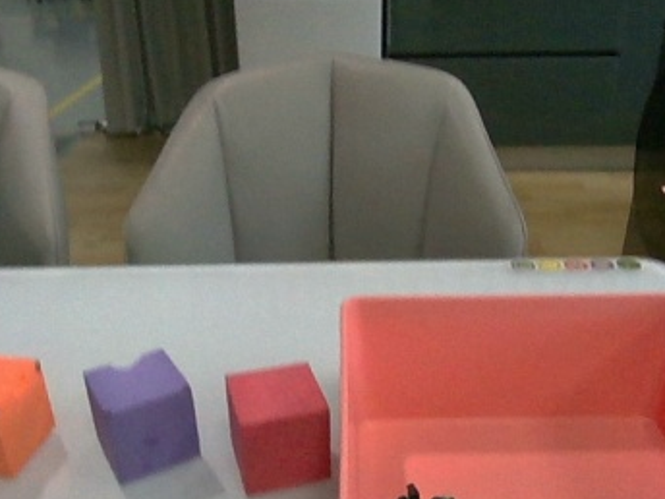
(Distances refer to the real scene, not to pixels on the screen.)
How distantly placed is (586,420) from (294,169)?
555mm

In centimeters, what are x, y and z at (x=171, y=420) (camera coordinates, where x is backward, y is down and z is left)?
(-51.5, 11.7, 11.0)

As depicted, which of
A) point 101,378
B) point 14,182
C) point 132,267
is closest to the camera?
point 101,378

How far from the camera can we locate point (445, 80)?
1.01 metres

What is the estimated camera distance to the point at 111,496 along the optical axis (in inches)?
19.99

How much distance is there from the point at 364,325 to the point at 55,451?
0.24 meters

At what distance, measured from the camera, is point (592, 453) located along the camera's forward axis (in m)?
0.54

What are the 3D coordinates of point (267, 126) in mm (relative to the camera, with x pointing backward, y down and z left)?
(-1003, -153, 82)

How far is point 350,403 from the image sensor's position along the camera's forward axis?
0.50 m

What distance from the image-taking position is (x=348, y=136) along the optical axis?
1011 millimetres

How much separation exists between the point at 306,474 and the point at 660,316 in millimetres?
272

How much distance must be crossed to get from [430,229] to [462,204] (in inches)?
2.21

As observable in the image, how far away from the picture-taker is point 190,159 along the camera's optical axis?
95.7 centimetres

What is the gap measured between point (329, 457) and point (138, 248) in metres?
0.47

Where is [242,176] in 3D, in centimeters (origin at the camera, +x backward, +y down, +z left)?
(-100.4, -9.1, 11.5)

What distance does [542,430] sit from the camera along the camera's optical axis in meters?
0.56

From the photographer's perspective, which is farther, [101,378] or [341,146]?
[341,146]

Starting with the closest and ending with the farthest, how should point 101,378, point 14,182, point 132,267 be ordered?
point 101,378 < point 132,267 < point 14,182

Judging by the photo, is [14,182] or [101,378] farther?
[14,182]

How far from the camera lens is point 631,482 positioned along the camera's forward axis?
1.665ft

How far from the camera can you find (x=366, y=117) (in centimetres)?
100.5

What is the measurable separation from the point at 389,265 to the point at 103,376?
376 mm
